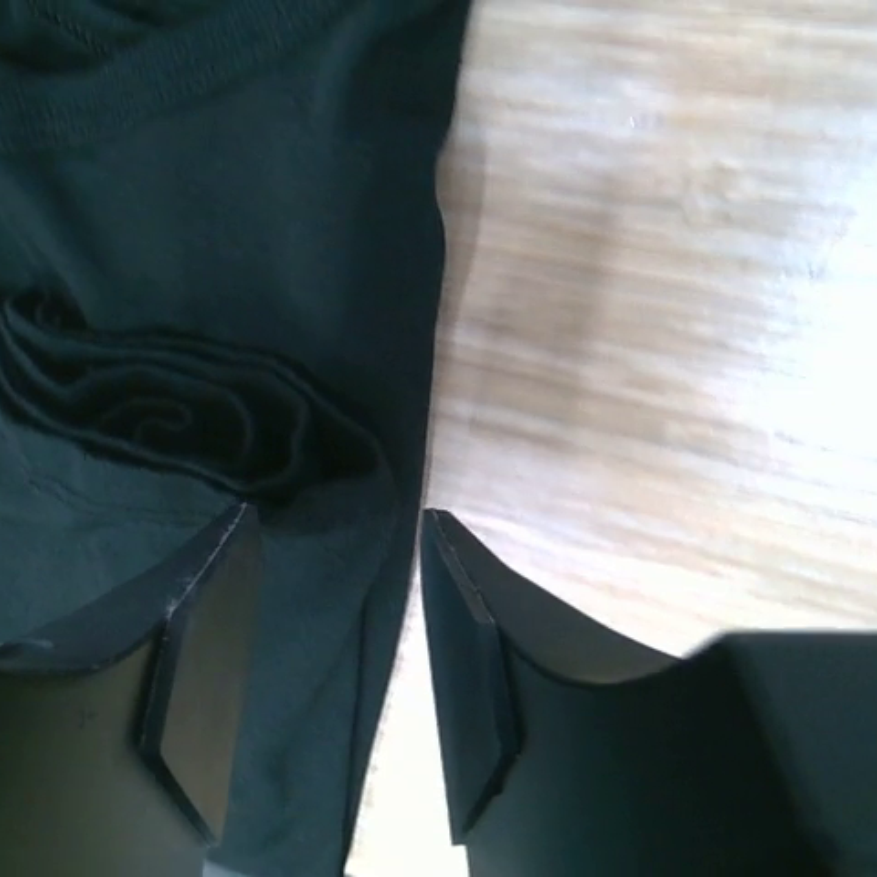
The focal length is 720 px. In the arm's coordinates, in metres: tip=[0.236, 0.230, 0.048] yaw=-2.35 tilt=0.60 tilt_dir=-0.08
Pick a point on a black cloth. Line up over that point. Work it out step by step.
Black cloth: at (165, 300)
Where the gripper would land: (367, 486)
Offset right in the picture ≈ -0.051 m
Offset up in the picture ≈ 0.038 m
Picture right, in the arm's axes = (cos(yaw), sin(yaw)) = (cos(-2.35), sin(-2.35)) = (-0.703, -0.711)
Picture up, in the arm's axes = (-sin(yaw), cos(yaw)) = (0.711, -0.703)
Move = offset right × picture right + offset up × picture up = -0.051 × (-0.703, -0.711) + 0.038 × (0.711, -0.703) = (0.063, 0.010) m
Target = tip + move = (0.236, 0.230) + (0.063, 0.010) = (0.299, 0.240) m
Length of the move = √(0.063² + 0.010²) = 0.064 m
Lined up to begin with (within 0.02 m)? 0.064 ≥ 0.02, so no
